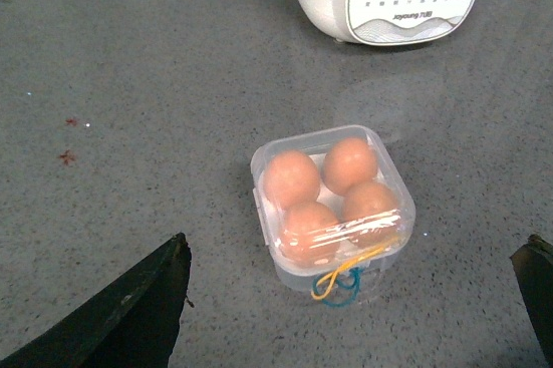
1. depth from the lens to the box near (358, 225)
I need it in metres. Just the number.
0.250
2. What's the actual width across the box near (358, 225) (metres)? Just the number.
0.099
